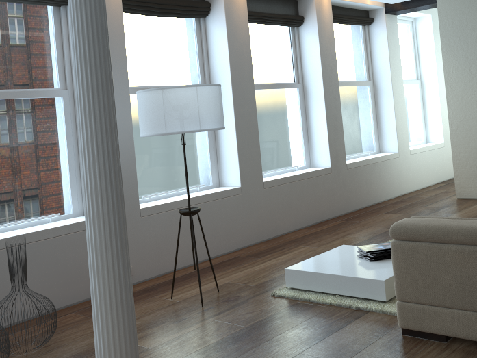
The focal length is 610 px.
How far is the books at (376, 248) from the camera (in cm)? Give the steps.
Edges: (358, 249), (390, 246)
True span ≈ 27.2 cm
Span in pixels = √((390 - 358)² + (249 - 246)²) = 32 px
Distance = focal length × true span / span in pixels = 610 × 27.2 / 32 = 518.5 cm
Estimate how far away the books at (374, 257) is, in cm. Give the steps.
Edges: (358, 257), (391, 258)
True span ≈ 27.5 cm
Span in pixels = √((391 - 358)² + (258 - 257)²) = 33 px
Distance = focal length × true span / span in pixels = 610 × 27.5 / 33 = 508.3 cm
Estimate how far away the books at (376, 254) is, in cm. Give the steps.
Edges: (358, 254), (391, 255)
True span ≈ 27.2 cm
Span in pixels = √((391 - 358)² + (255 - 254)²) = 33 px
Distance = focal length × true span / span in pixels = 610 × 27.2 / 33 = 502.8 cm
